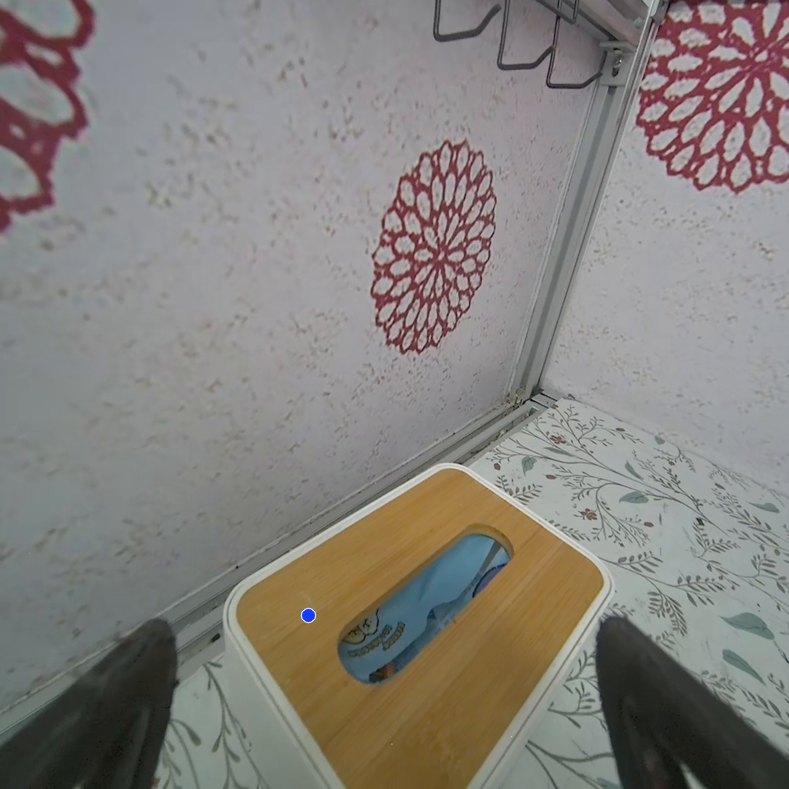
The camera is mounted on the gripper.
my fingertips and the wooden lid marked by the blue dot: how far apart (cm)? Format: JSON {"estimate_cm": 11.9}
